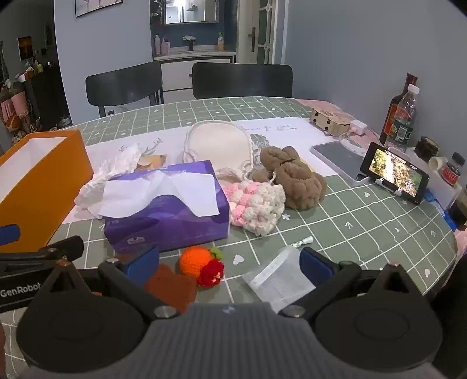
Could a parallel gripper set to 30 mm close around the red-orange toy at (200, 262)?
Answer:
Nope
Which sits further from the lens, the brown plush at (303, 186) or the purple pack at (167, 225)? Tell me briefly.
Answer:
The brown plush lies farther out.
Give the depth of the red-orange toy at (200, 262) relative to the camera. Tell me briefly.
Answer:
The red-orange toy at (200, 262) sits about 221 mm away.
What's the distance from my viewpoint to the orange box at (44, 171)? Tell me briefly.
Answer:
The camera is 240 mm from the orange box at (44, 171).
